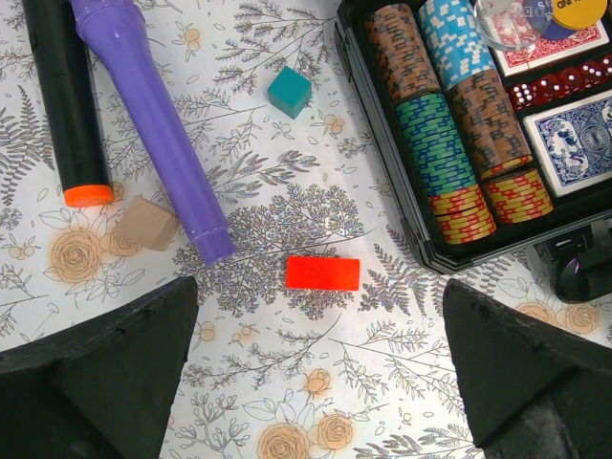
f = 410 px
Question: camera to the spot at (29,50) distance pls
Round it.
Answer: 35cm

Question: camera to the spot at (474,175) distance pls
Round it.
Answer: 30cm

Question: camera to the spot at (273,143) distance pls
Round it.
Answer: 34cm

